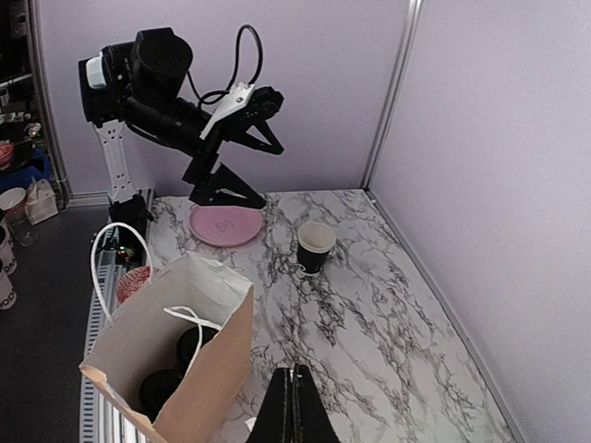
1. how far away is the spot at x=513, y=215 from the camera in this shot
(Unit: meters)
Approx. 0.55 meters
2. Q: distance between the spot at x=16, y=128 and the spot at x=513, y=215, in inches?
Approx. 67 inches
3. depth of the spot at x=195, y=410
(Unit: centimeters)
Approx. 33 centimeters
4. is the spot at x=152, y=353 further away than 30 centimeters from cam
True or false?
True
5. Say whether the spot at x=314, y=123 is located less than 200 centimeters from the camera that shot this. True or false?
True
